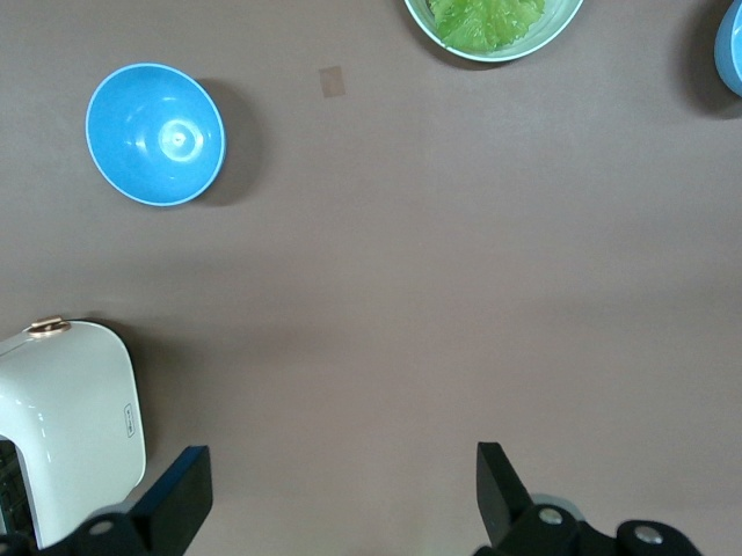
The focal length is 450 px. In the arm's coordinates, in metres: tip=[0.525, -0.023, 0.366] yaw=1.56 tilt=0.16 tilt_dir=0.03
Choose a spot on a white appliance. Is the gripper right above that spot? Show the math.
White appliance: pixel (71, 417)
Going straight down, the gripper lands at: (363, 256)
Error right in the image ≈ -0.287 m
Error up in the image ≈ -0.129 m
Image right, in the arm's axes = (cos(yaw), sin(yaw)) = (cos(1.56), sin(1.56)) = (0.011, 1.000)
Image up, in the arm's axes = (-sin(yaw), cos(yaw)) = (-1.000, 0.011)
Move = error right × image right + error up × image up = -0.287 × (0.011, 1.000) + (-0.129) × (-1.000, 0.011) = (0.126, -0.288) m
Goal = tip + move = (0.525, -0.023) + (0.126, -0.288) = (0.651, -0.311) m
Distance to move = √(0.126² + (-0.288)²) = 0.314 m
Lined up (within 0.02 m)? 0.314 ≥ 0.02, so no
